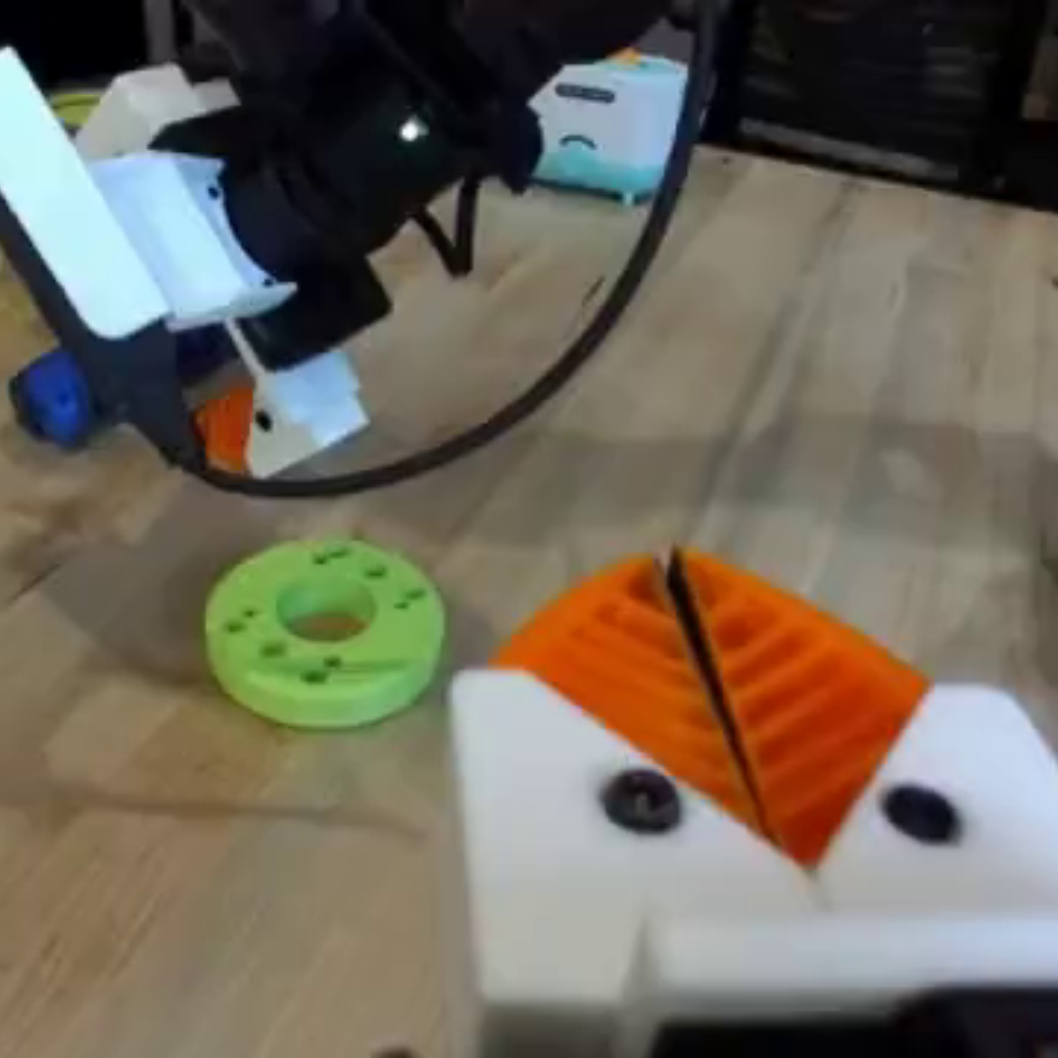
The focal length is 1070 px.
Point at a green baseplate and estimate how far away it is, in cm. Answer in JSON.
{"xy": [321, 606], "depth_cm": 41.5}
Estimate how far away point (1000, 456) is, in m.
0.546
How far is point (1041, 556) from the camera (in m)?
0.479
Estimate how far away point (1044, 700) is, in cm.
40.7
